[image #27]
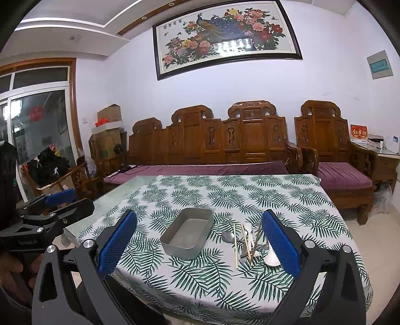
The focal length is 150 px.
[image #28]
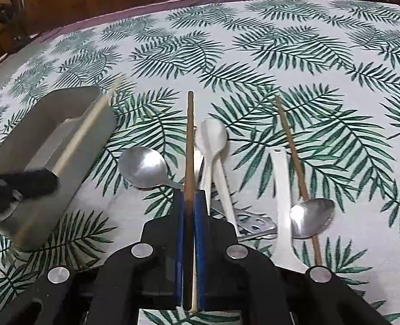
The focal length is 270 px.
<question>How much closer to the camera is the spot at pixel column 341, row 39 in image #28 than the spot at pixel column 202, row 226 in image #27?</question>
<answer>0.18 metres.</answer>
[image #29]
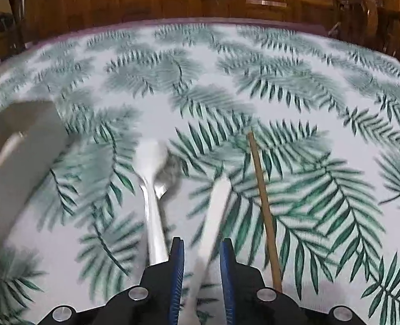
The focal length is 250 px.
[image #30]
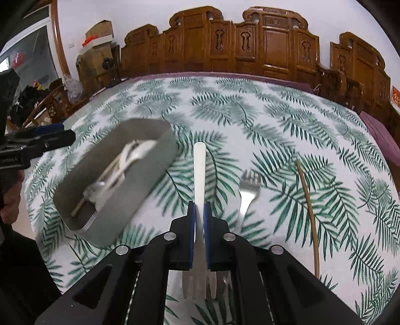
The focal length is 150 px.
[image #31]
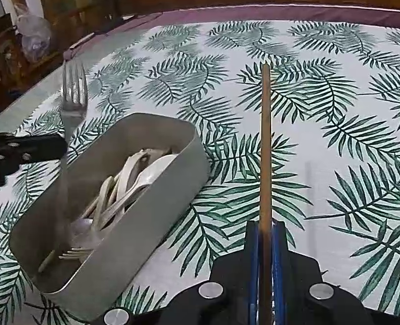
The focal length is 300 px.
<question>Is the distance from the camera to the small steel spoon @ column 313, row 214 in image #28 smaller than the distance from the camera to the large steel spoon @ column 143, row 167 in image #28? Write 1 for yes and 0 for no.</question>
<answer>1</answer>
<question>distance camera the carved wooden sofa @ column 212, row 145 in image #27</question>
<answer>Roughly 1.68 metres.</answer>
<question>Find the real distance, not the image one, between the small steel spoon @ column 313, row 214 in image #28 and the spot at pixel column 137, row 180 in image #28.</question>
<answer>Roughly 0.16 metres.</answer>
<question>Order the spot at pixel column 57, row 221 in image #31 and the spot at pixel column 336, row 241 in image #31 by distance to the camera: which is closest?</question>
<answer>The spot at pixel column 336, row 241 in image #31.</answer>
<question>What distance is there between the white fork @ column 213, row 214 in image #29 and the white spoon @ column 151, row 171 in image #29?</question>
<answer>Roughly 0.06 metres.</answer>
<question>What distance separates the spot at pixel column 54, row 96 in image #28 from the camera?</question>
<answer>Roughly 0.34 metres.</answer>
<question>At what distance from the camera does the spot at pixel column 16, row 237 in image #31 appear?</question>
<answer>Roughly 0.26 metres.</answer>
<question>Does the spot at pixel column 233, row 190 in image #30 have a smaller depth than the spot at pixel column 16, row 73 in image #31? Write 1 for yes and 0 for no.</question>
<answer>1</answer>
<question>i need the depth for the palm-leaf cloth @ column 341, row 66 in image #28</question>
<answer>Roughly 0.32 metres.</answer>
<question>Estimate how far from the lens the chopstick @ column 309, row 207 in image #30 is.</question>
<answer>Roughly 0.16 metres.</answer>
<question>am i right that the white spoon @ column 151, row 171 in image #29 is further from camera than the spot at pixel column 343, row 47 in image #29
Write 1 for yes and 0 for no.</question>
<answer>0</answer>
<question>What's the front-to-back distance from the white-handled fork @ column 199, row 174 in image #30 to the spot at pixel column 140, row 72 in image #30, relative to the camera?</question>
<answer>Roughly 1.27 metres.</answer>
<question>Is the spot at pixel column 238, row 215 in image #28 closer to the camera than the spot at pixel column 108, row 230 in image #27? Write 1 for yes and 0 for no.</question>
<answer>0</answer>
